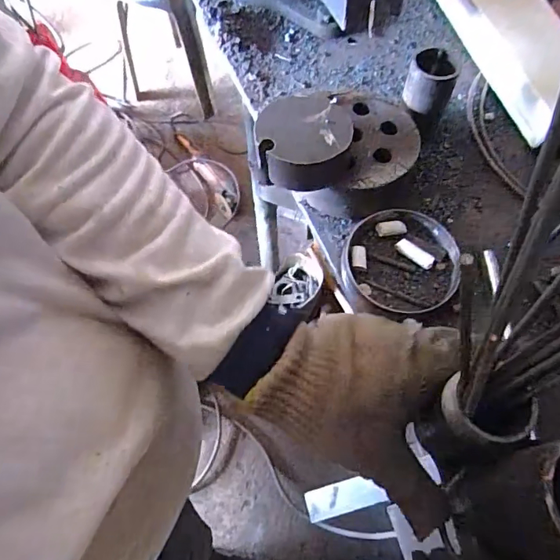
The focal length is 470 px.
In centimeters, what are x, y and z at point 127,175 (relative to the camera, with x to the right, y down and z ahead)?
(-8.2, -5.7, 25.4)

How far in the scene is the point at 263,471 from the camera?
115.2 cm

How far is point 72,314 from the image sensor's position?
25.1cm

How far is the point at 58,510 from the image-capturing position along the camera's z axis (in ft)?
0.711

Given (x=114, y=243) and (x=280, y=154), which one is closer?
(x=114, y=243)

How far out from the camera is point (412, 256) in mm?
378

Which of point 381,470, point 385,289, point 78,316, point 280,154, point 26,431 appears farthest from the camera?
point 385,289

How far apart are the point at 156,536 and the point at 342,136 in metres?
0.289

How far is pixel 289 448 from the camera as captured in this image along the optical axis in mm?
1184

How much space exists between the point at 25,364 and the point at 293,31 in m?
0.432

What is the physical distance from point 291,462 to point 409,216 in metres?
0.938

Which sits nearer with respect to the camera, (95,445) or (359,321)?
(95,445)

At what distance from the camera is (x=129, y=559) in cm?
27.6

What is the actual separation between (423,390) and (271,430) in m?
0.984

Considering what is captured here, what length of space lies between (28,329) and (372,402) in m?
0.184

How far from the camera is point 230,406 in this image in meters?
1.211

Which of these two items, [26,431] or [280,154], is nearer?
[26,431]

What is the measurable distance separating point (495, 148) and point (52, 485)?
42.2 centimetres

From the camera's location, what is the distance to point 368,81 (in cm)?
47.2

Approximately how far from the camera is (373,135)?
0.380 m

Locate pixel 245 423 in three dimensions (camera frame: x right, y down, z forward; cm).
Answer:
(-8.2, 35.3, 120.1)

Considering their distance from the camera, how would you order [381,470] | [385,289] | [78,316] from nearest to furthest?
[78,316] → [381,470] → [385,289]

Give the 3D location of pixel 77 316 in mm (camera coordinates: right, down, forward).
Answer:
(-106, 19, 253)
